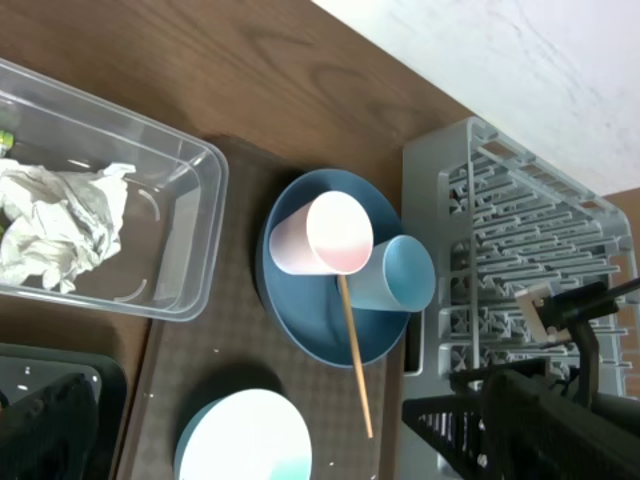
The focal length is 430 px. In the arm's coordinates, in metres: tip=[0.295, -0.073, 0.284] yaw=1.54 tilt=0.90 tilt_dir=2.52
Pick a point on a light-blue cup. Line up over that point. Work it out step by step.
Light-blue cup: at (394, 284)
Where the gripper would land: (62, 361)
Gap right in the picture ~ 0.294 m
Gap up in the picture ~ 0.079 m
Picture right, in the arm's axes = (cos(yaw), sin(yaw)) = (cos(1.54), sin(1.54)) = (0.031, 1.000)
Picture up, in the arm's axes = (-sin(yaw), cos(yaw)) = (-1.000, 0.031)
Move = gap right * picture right + gap up * picture up = 0.294 * (0.031, 1.000) + 0.079 * (-1.000, 0.031) = (-0.070, 0.296) m
Target = tip + move = (0.295, -0.073) + (-0.070, 0.296) = (0.225, 0.223) m
Distance to move = sqrt((-0.070)**2 + 0.296**2) = 0.304 m
Lined up before the move (within 0.02 m)? 0.304 >= 0.02, so no
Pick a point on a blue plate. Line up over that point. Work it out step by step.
Blue plate: at (302, 300)
Where the gripper would land: (62, 361)
Gap right in the picture ~ 0.221 m
Gap up in the picture ~ 0.062 m
Picture right, in the arm's axes = (cos(yaw), sin(yaw)) = (cos(1.54), sin(1.54)) = (0.031, 1.000)
Picture up, in the arm's axes = (-sin(yaw), cos(yaw)) = (-1.000, 0.031)
Move = gap right * picture right + gap up * picture up = 0.221 * (0.031, 1.000) + 0.062 * (-1.000, 0.031) = (-0.055, 0.223) m
Target = tip + move = (0.295, -0.073) + (-0.055, 0.223) = (0.240, 0.150) m
Distance to move = sqrt((-0.055)**2 + 0.223**2) = 0.230 m
Lined up before the move (within 0.02 m)? 0.230 >= 0.02, so no
